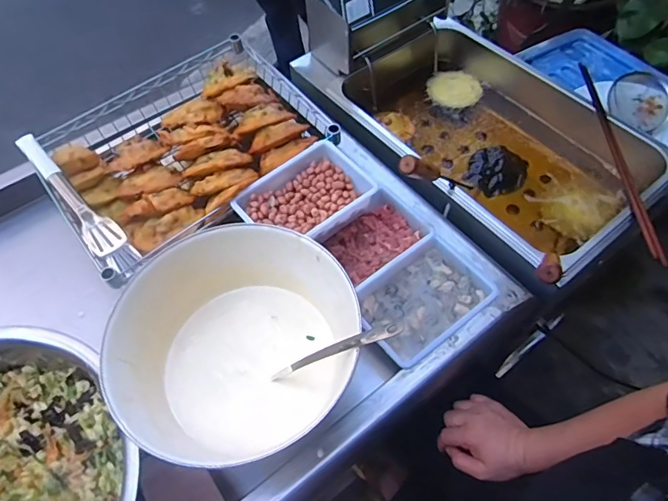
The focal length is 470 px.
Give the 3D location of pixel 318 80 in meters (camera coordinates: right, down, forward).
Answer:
(-0.030, -0.319, 0.879)

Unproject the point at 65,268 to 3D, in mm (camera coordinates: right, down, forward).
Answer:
(-426, 29, 744)

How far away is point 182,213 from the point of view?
0.671 m

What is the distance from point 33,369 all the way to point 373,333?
0.438 metres

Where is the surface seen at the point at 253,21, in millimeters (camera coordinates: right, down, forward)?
(-451, -1279, 2620)

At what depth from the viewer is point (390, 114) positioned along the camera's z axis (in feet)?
2.934

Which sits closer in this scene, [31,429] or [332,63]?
[31,429]

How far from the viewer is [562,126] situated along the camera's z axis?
0.877m

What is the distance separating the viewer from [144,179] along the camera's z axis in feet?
2.279

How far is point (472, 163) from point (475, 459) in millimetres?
505

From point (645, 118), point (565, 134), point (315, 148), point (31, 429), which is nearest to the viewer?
point (31, 429)

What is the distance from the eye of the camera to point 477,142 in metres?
0.900

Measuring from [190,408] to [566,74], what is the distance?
1.178 meters

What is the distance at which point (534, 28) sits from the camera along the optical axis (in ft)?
4.438

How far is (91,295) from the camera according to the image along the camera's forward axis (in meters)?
0.723

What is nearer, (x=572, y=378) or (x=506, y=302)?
(x=506, y=302)

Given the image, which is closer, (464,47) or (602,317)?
(464,47)

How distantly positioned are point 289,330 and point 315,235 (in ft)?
0.444

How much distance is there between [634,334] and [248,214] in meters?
1.329

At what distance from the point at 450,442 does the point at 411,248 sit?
268 millimetres

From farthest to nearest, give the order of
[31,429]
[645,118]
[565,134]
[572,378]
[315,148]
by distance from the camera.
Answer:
[572,378], [645,118], [565,134], [315,148], [31,429]

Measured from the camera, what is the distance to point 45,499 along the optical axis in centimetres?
53.0

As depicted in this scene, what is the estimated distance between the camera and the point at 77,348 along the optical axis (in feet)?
1.793
